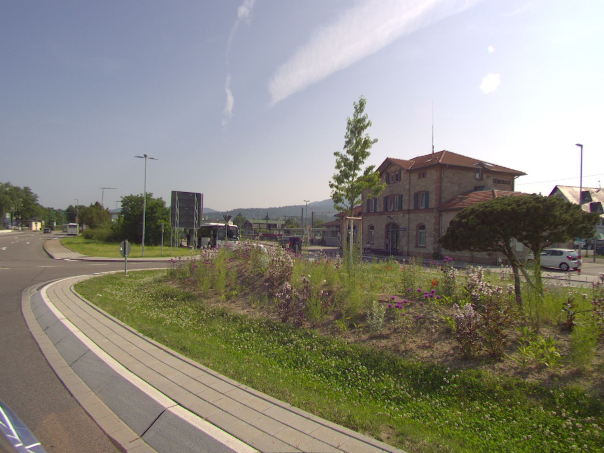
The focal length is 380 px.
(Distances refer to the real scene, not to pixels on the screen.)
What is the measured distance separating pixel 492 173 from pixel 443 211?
794 centimetres

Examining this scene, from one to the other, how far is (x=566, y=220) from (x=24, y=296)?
12227 mm

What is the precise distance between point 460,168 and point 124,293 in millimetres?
31767

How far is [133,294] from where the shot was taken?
10.7 m

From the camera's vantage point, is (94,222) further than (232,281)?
Yes

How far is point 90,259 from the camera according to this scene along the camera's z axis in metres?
31.9

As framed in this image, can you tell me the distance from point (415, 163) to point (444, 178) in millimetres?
7554

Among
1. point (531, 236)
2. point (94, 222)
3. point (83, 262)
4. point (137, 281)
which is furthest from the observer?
point (94, 222)

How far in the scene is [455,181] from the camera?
35.3m

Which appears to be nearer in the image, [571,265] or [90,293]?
[90,293]

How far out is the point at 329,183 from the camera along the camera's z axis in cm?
1523

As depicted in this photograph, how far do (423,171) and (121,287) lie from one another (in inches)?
1225

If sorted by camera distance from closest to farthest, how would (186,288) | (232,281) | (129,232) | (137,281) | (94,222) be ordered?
1. (232,281)
2. (186,288)
3. (137,281)
4. (129,232)
5. (94,222)

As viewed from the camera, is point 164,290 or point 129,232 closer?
point 164,290

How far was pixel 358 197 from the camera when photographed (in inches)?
571

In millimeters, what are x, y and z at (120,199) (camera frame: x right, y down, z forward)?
(-24134, -3475, 50090)

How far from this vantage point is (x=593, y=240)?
740 cm

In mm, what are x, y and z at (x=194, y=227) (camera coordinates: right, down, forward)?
(-11126, 113, 38932)

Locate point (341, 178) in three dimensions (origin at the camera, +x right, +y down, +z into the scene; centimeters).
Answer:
(155, -181, 1454)

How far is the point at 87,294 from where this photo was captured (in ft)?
29.2

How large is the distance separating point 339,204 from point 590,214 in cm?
854

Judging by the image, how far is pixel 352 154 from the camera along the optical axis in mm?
14973

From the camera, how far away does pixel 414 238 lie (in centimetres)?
3763
